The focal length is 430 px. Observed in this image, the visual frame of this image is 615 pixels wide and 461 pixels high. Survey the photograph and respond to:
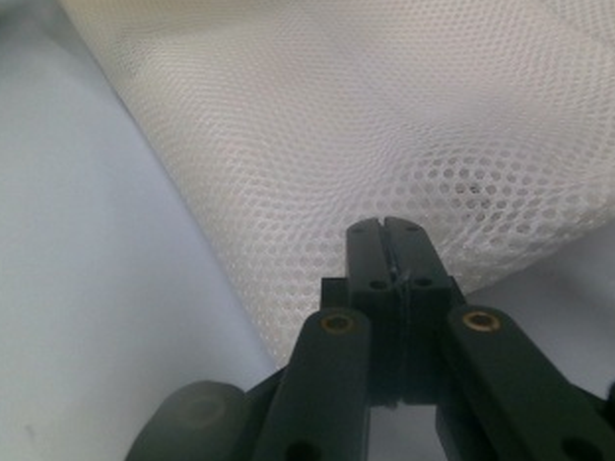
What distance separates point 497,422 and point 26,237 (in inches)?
9.09

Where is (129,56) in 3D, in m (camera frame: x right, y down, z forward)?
(-0.091, -0.090, 0.227)

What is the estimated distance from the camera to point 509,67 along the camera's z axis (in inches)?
7.29

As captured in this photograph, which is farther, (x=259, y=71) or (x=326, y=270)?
(x=259, y=71)

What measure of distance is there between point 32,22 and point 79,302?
0.250m

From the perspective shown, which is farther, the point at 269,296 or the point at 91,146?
the point at 91,146

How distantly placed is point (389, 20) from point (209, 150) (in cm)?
11.6

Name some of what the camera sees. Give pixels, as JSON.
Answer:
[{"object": "mesh cloth", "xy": [369, 119]}]

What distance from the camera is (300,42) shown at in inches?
8.56

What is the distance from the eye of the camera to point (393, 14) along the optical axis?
8.50 inches

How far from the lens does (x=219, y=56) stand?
0.712 feet

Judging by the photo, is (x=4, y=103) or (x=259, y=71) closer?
(x=259, y=71)

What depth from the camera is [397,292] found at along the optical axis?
79mm

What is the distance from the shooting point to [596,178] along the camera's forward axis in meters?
0.125

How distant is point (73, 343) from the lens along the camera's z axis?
0.179 m

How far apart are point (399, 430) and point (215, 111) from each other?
148mm

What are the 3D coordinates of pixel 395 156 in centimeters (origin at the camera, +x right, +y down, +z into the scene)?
(3.4, -2.8, 16.1)

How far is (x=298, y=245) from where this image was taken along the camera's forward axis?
13.9 centimetres
